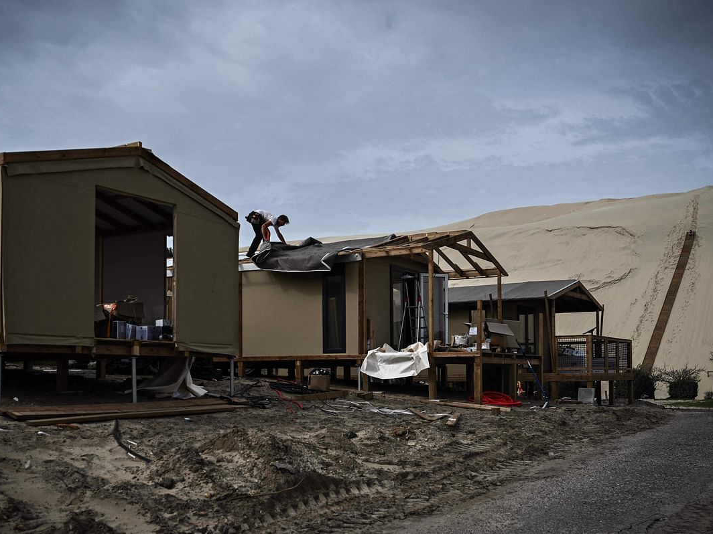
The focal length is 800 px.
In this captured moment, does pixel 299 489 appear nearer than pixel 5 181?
Yes

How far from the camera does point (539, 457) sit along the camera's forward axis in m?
10.5

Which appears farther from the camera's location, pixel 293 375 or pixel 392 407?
pixel 293 375

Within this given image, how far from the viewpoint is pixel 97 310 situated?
38.1ft

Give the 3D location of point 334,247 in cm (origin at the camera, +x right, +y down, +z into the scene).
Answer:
(-48, -40, 1690)

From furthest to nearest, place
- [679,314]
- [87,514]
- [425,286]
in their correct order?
1. [679,314]
2. [425,286]
3. [87,514]

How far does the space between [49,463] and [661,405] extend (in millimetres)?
19437

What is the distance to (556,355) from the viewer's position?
66.4 ft

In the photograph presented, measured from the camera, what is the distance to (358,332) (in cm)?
1608

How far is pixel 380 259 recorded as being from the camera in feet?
55.3

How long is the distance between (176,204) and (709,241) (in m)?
40.9

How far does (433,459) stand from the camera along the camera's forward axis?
9.50 m

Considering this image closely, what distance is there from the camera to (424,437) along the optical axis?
10.7m

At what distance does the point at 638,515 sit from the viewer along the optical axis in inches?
262

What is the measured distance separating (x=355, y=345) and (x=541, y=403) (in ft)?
14.8

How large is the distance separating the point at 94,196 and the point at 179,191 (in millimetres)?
1594

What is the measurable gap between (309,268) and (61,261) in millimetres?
6526

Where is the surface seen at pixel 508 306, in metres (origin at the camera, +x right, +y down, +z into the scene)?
(4.22, 1.09, 22.32)

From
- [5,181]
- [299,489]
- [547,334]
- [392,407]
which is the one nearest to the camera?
[299,489]

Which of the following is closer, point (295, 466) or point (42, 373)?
point (295, 466)

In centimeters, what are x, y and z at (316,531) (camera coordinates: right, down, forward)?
(-31, 206, 621)

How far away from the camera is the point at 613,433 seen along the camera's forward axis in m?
13.5

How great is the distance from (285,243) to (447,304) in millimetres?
3786
